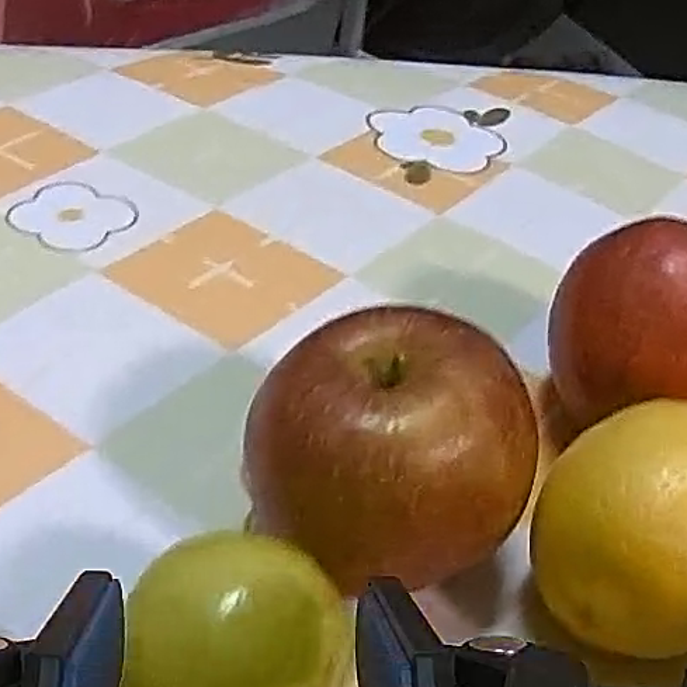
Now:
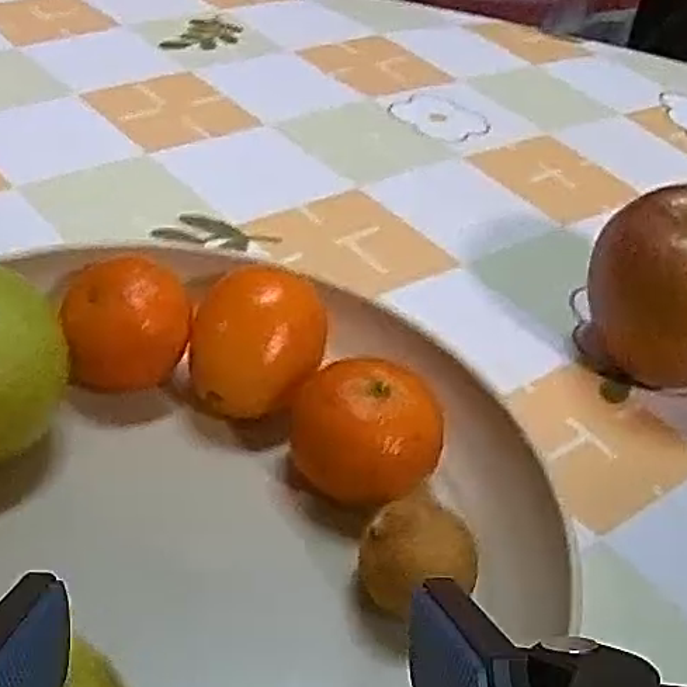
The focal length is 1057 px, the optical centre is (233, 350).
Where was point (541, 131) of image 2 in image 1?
[208, 206]
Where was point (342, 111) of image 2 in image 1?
out of view
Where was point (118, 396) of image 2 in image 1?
out of view
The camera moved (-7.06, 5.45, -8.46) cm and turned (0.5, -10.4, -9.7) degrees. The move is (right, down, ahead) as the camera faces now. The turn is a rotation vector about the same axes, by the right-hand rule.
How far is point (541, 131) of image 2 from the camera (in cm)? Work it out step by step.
Match in image 1: (208, 206)
Lens distortion: too large to triangulate
Estimated depth ~ 44.3 cm
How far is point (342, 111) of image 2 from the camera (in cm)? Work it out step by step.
Match in image 1: out of view, so can't triangulate
Estimated depth ~ 43.6 cm
